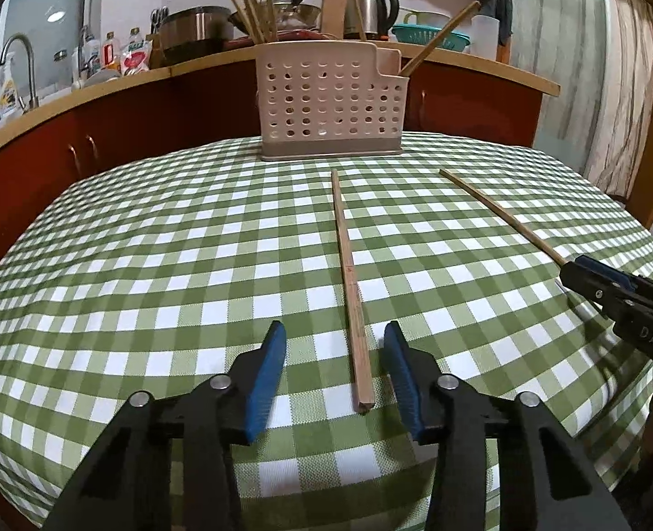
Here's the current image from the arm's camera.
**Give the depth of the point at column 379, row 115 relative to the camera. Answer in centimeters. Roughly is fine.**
Roughly 30 cm.

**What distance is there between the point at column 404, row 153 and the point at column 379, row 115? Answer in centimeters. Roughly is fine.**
Roughly 7 cm in a straight line.

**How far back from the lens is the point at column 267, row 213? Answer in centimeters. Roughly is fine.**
Approximately 22 cm.

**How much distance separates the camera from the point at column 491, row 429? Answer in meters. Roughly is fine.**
Its depth is about 0.06 m.

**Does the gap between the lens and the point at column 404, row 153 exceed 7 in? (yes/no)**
Yes

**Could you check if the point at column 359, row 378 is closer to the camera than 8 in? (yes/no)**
Yes

